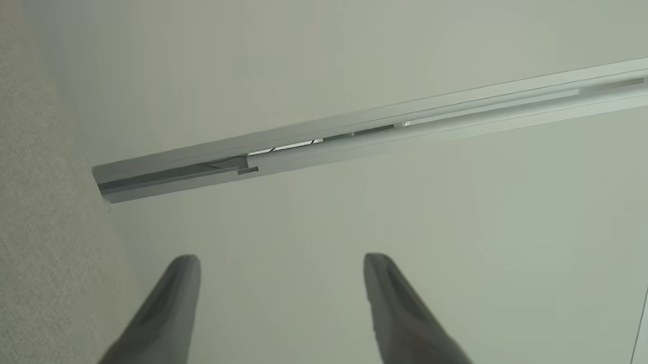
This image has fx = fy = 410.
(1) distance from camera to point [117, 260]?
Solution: Around 367 millimetres
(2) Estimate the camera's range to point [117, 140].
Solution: Around 613 millimetres
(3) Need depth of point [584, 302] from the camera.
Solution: Around 858 millimetres
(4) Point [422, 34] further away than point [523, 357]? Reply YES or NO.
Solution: NO
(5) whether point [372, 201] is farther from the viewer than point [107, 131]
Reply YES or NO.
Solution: YES
